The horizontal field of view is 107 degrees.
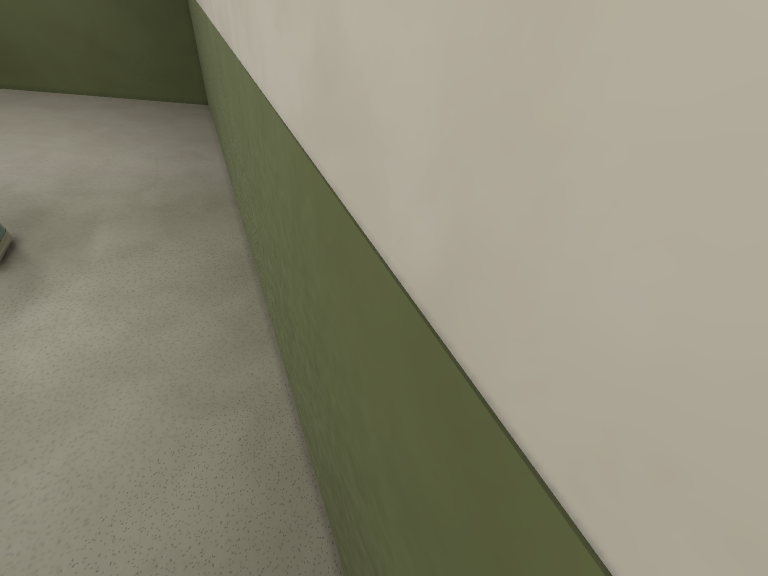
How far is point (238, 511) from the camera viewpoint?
1.12 meters

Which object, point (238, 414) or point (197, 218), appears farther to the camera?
point (197, 218)

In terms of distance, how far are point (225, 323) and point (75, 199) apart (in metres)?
1.83

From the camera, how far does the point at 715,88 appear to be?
90mm

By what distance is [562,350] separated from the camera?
0.495 feet

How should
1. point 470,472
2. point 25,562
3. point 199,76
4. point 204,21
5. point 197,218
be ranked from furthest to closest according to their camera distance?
point 199,76 > point 197,218 > point 204,21 > point 25,562 > point 470,472

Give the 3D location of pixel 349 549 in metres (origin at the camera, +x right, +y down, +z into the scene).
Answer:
(-0.102, 0.772, 0.845)

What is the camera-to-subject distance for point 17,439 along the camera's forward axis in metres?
1.15

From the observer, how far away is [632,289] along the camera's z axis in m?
0.12

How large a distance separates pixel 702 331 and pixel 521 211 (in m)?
0.09

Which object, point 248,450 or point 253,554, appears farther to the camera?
point 248,450

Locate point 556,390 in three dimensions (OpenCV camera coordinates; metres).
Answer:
(0.095, 0.057, 0.158)

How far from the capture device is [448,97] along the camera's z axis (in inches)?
7.32

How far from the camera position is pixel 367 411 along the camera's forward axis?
0.45 metres

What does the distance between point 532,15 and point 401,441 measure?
1.267 ft

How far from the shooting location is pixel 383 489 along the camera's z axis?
1.478ft

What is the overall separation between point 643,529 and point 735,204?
0.14m

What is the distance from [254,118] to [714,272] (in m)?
1.03

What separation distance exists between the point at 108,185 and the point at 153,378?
6.913ft

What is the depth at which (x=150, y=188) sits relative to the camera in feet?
8.39

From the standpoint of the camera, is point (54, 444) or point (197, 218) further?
point (197, 218)

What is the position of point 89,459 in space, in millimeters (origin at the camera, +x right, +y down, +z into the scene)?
(-1180, 687, 1147)

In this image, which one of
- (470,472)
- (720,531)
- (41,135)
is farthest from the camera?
(41,135)
